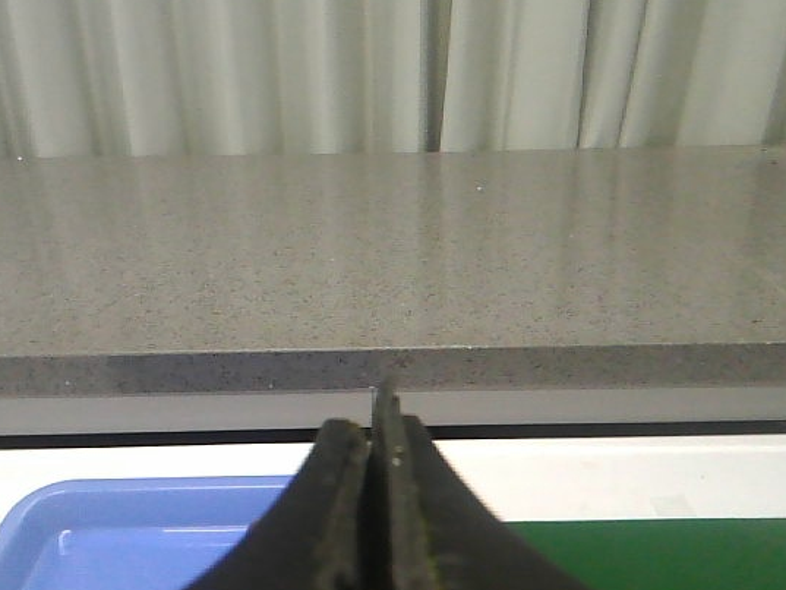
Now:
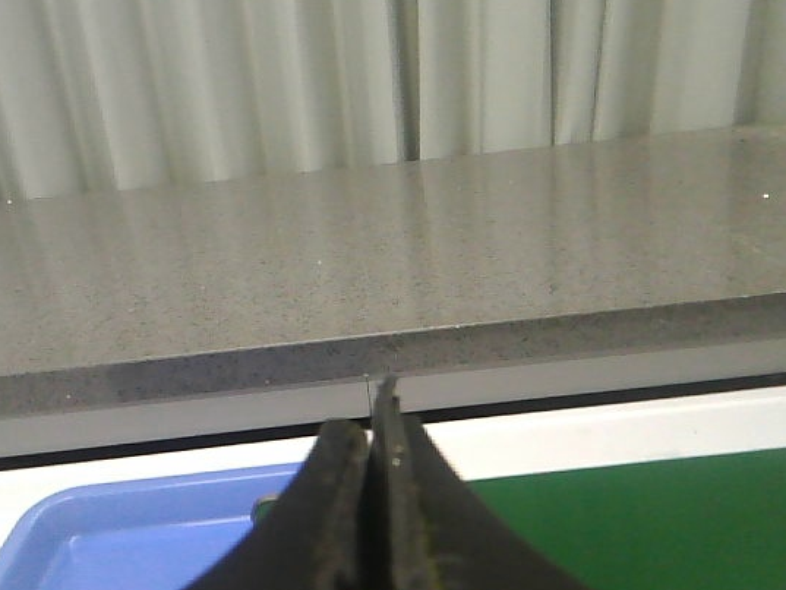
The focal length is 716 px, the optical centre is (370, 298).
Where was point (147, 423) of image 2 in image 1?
[145, 416]
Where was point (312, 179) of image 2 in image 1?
[329, 163]
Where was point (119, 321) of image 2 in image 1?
[124, 306]
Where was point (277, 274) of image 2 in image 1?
[288, 268]
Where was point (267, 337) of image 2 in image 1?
[274, 340]
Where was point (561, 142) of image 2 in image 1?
[586, 146]
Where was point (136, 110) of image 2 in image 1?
[155, 75]
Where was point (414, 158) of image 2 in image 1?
[435, 150]
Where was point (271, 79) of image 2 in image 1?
[296, 55]
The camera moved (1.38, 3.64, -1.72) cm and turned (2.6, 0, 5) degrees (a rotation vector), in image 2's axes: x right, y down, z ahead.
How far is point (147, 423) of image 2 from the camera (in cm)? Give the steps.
In image 1: (145, 416)
Lens distortion: small
Without the rotation = (145, 416) rotated by (-2.6, 0, -5) degrees = (156, 469)
Parallax in y = 469 − 423 = 46 px
Pixels from centre = 469 − 298 = 171 px
Depth = (focal length × move down − pixels from centre × move ahead) ÷ parallax = (716 × 3.64 − 171 × (-1.72)) ÷ 46 = (2606.24 − (-294.12)) ÷ 46 = 2900.36 ÷ 46 = 63.1 cm
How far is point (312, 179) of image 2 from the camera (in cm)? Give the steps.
In image 1: (329, 163)
Lens distortion: small
Without the rotation = (329, 163) rotated by (-2.6, 0, -5) degrees = (319, 200)
Parallax in y = 200 − 179 = 21 px
Pixels from centre = 200 − 298 = -98 px
Depth = (focal length × move down − pixels from centre × move ahead) ÷ parallax = (716 × 3.64 − (-98) × (-1.72)) ÷ 21 = (2606.24 − 168.56) ÷ 21 = 2437.68 ÷ 21 = 116.1 cm
